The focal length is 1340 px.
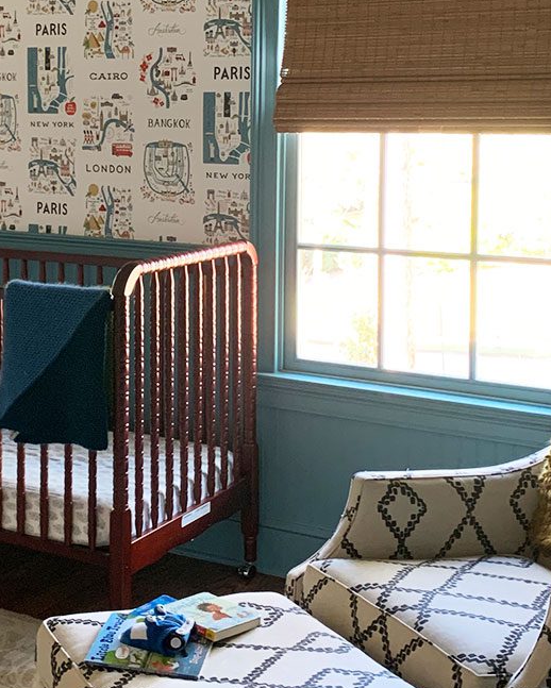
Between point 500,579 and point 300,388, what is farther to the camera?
point 300,388

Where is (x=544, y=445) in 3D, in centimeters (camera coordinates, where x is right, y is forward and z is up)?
(64, 328, -24)

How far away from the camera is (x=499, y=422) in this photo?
3.33 metres

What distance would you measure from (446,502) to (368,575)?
0.25 meters

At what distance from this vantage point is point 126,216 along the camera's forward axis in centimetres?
380

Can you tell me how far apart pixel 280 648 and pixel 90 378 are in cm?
104

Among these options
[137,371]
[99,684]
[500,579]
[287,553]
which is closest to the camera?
[99,684]

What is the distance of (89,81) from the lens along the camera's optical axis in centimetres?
380

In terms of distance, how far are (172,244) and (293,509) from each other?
0.80 meters

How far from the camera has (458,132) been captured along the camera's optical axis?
10.7 ft

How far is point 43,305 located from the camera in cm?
310

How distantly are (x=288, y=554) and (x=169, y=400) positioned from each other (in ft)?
2.03

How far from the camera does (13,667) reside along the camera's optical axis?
3.02 meters

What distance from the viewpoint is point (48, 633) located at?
2.26 m

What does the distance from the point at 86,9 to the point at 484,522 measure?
1.96m

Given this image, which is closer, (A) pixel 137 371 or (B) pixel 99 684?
(B) pixel 99 684

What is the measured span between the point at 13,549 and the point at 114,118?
1.27m

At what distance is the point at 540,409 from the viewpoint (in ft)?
10.8

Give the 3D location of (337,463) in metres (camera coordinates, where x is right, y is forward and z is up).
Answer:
(0.16, 3.58, -0.31)

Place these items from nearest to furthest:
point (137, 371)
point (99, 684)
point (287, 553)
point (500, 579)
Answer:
point (99, 684), point (500, 579), point (137, 371), point (287, 553)

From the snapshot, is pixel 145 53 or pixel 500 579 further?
pixel 145 53

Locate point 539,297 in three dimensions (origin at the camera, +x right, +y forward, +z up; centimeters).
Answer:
(64, 333, 11)

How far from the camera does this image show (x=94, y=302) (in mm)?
3026
